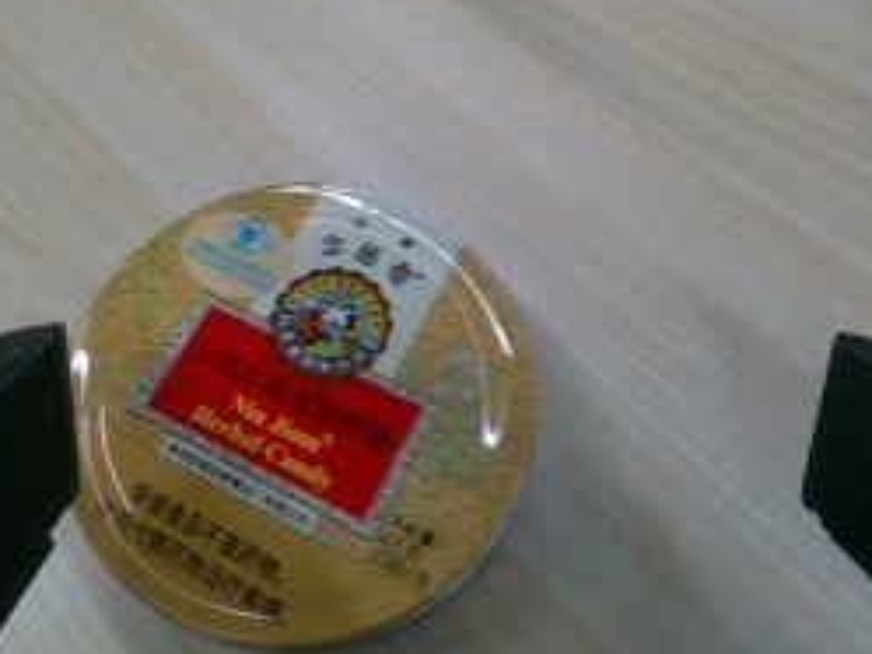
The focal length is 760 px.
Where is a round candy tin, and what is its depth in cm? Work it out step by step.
Pixel: (306, 368)
Edge pixels: (304, 187), (304, 645)
Span in the image = 645 - 187 = 458 px
True span: about 6.8 cm
Depth = focal length * true span / span in the image = 760 * 6.8 / 458 = 11.3 cm
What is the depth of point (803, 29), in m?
0.162
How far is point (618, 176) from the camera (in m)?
0.149
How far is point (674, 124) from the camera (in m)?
0.154
